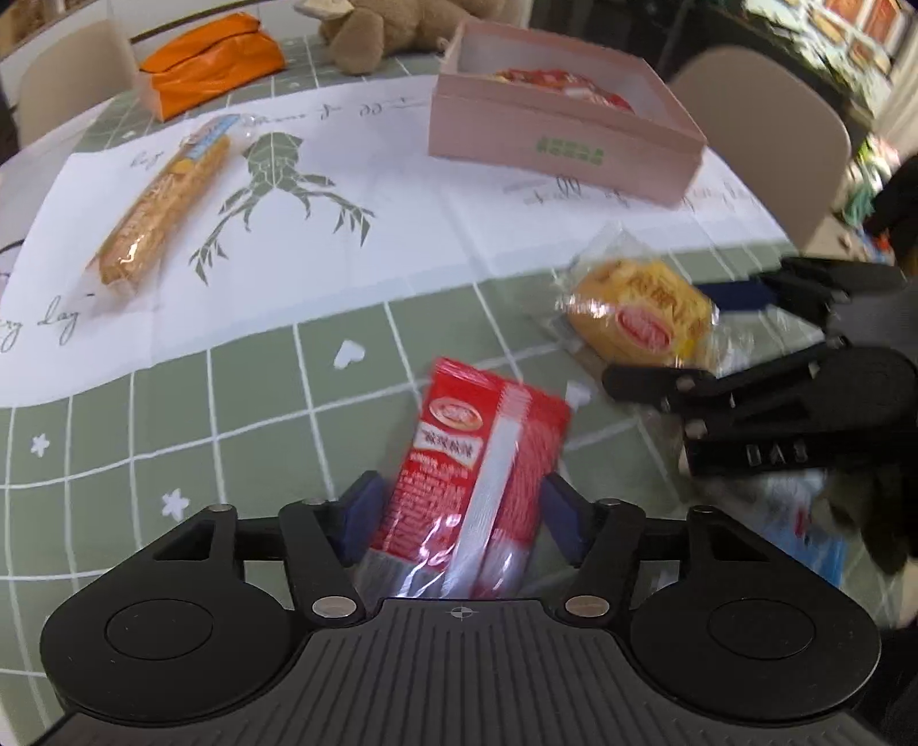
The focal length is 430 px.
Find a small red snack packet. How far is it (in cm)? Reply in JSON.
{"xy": [460, 521], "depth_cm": 14.3}
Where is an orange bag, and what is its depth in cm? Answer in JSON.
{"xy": [228, 53], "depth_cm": 29.9}
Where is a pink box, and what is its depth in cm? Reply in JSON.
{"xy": [645, 154], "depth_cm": 25.2}
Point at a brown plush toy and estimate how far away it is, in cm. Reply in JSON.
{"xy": [361, 32], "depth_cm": 32.3}
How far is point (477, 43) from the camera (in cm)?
33.9
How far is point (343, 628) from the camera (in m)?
0.056
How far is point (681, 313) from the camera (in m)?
0.180
